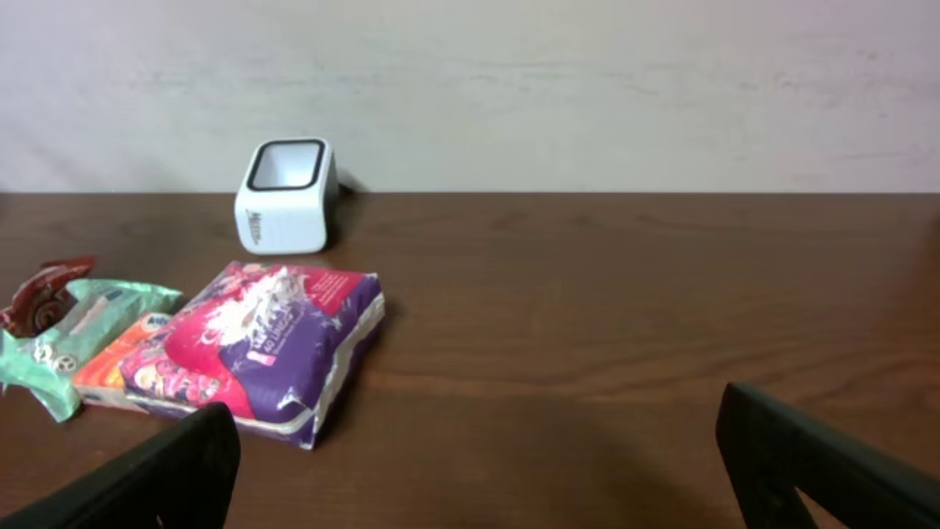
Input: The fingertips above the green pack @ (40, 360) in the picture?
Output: no
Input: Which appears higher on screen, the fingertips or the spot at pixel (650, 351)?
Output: the spot at pixel (650, 351)
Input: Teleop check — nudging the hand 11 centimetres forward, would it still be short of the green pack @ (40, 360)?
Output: yes
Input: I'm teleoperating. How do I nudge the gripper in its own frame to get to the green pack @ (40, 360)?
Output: left: 27.9 centimetres, down: 11.5 centimetres, forward: 18.0 centimetres
